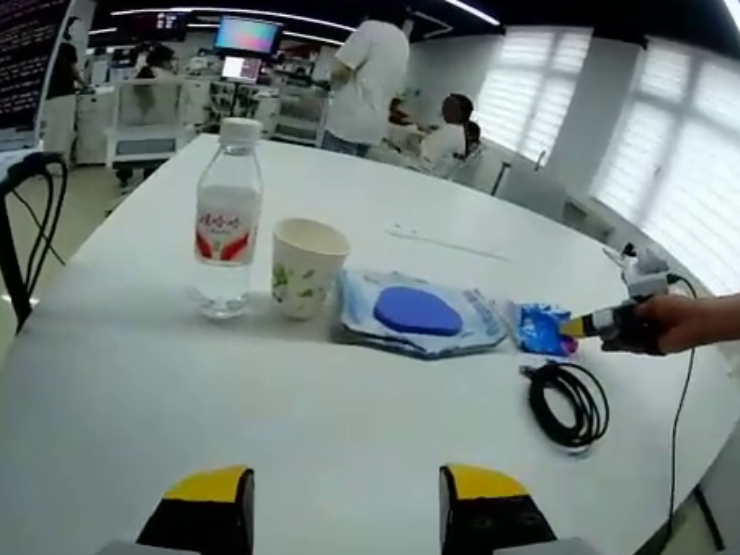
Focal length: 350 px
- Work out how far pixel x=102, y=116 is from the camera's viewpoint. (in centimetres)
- 217.9 cm
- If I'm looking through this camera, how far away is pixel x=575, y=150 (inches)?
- 110.5 in
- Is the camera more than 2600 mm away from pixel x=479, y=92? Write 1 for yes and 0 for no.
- 1
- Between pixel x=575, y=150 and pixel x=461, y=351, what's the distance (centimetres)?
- 339.5 cm
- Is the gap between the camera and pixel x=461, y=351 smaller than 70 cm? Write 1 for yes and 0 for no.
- 1
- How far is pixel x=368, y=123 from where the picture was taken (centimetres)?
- 168.5 cm
